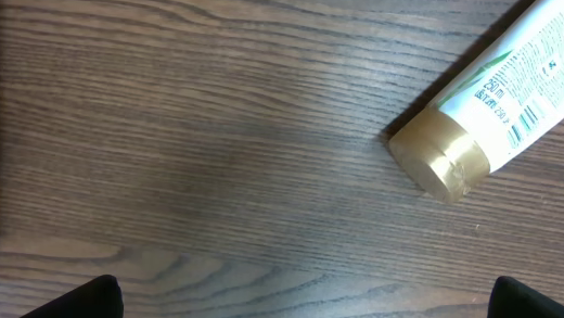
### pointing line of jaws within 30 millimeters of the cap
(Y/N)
N

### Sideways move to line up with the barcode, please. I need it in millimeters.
right by 116

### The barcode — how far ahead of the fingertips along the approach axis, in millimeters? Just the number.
97

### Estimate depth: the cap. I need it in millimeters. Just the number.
170

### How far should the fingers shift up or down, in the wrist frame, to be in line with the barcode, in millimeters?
up by 22

